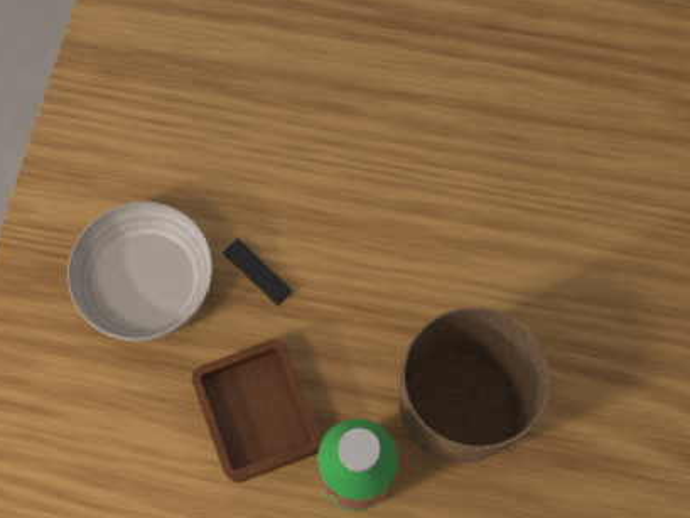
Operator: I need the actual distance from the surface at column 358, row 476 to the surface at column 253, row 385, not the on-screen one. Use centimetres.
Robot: 18
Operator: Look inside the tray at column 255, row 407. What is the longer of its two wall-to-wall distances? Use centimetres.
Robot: 9
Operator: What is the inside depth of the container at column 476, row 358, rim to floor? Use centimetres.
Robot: 12
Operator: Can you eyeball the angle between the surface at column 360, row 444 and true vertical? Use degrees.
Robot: 90
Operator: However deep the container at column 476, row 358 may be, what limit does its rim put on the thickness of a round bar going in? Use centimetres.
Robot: 11
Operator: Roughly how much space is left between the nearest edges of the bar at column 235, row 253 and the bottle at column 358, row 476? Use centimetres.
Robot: 14
